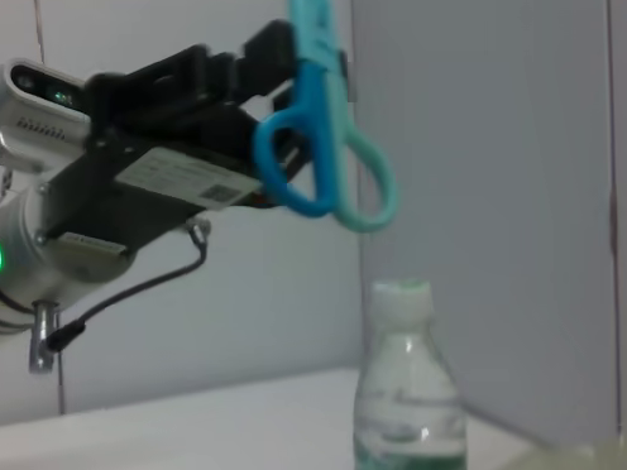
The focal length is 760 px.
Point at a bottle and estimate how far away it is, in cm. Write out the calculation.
Pixel: (407, 404)
Endpoints: (355, 393), (458, 393)
Size in the image = 458 - 355 = 103 px
Actual size ~ 5.3 cm
Distance from the camera = focal length * actual size / size in the image = 760 * 5.3 / 103 = 39.1 cm
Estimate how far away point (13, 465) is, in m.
0.656
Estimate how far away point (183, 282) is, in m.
0.865
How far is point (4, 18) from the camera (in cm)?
77.3
